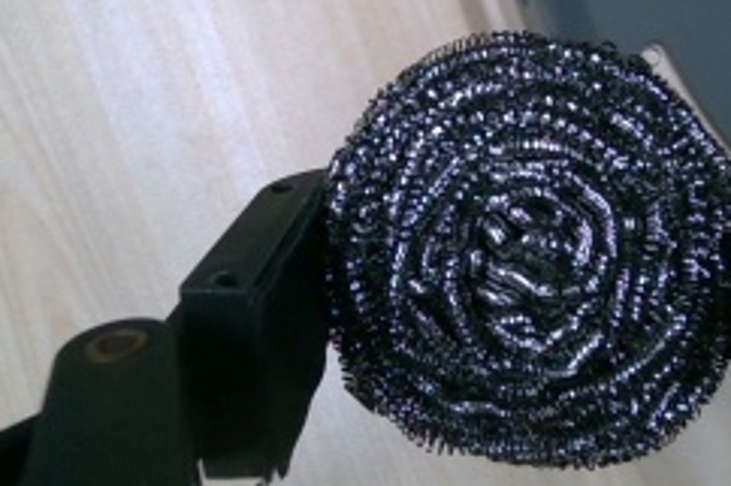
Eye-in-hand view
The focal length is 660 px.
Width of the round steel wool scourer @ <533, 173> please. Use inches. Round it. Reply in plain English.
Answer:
The estimated width of the round steel wool scourer @ <533, 173> is 2 inches.
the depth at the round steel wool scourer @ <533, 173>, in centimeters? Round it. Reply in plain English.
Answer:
The distance from the camera to the round steel wool scourer @ <533, 173> is 7 centimeters.
